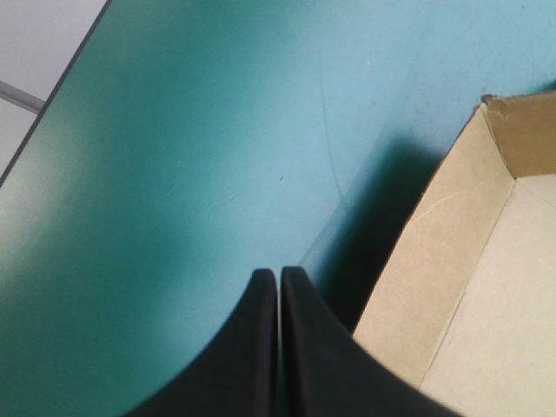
**What distance along the pointing axis separates the jaws from the box at pixel [435, 278] (meters)?**
0.156

**Which way, and how far, should the hand shift sideways to be centered on the box at pixel [435, 278] (meters)? Use signs: + is right.**
+0.112

